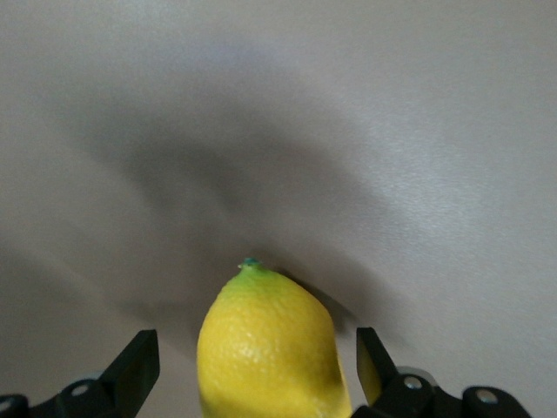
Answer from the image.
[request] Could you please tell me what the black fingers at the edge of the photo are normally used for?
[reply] They are normally used for grasping and holding objects.
[request] Estimate the distance from the camera to the surface at 374,32. Report lengths in millimetres. Tell me briefly.
[reply] About 143 mm.
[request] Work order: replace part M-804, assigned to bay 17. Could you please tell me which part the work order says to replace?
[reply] Part M-804.
[request] Which one is more in the foreground, the surface at 370,116 or the surface at 117,297? Answer in a sentence.
[reply] That's the surface at 370,116.
[request] Is the surface at 539,232 or is the lemon @ 265,348 the farther one from the camera? Answer in a sentence.
[reply] The surface at 539,232 lies farther out.
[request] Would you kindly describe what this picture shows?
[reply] The picture shows a lemon with a greenish tip at the bottom of the view, with a black gripper finger on either side and soft shadows on a plain greyish surface.
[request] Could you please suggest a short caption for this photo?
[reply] A yellow lemon sits between two black gripper fingers on a plain pale surface.
[request] What depth would a depth sensor at the camera report for the surface at 311,289? Report lengths in millimetres. Tell me briefly.
[reply] About 164 mm from the camera.
